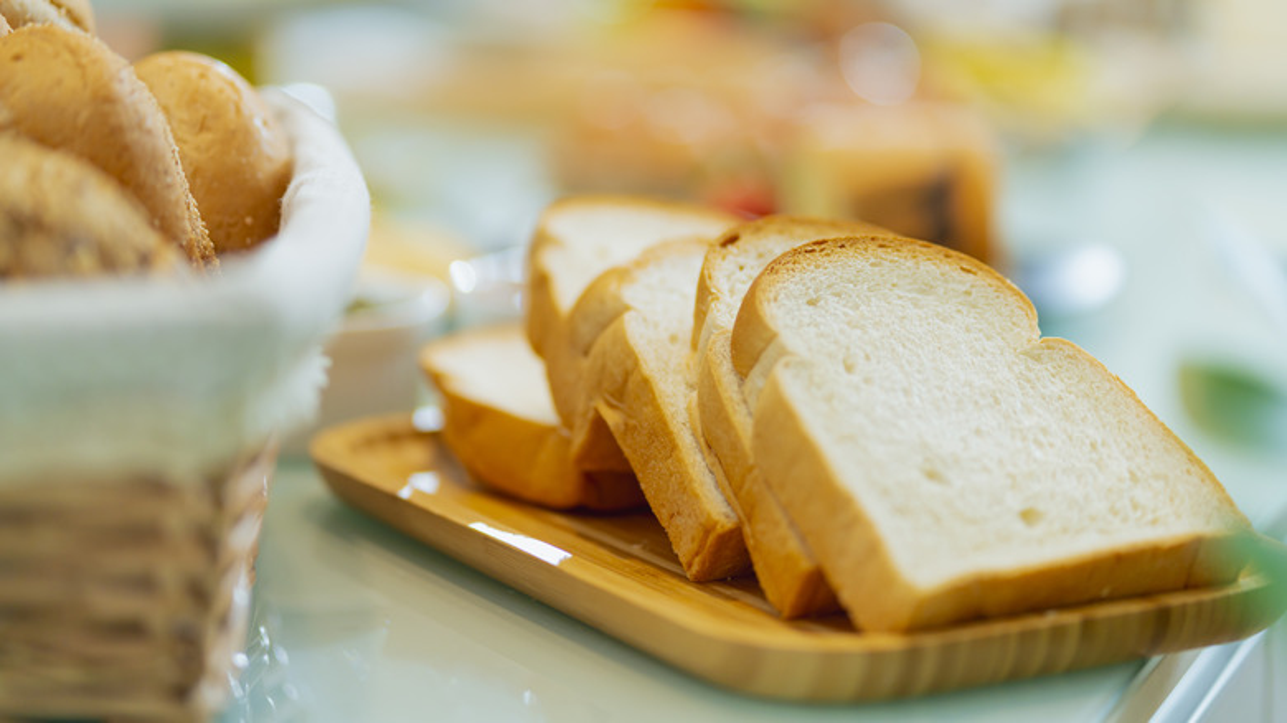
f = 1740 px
What depth does the camera see the bread roll at (223, 146) at (centimetres)? Leave out the unit. Answer: 43.2
What depth does the camera see the stack of bread slices at (830, 421) at (centimetres)? Leave out the unit. Answer: 40.4
What depth does the camera see the spot at (1079, 586) at (centimetres)? Leave out the unit. Answer: 39.0
What depth does the camera see the spot at (50, 175) at (centimetres)? Leave out the unit. Answer: 33.3
What depth does the camera see the spot at (84, 502) at (centimetres)? Leave out the unit. Answer: 32.8
What depth does the camera see the spot at (1032, 596) at (centimetres)? Leave out the unit. Answer: 38.5
Length of the straight line joining the stack of bread slices at (830, 421) and the bread roll at (223, 146) (centimetres)? Leave out the unit. Answer: 16.5
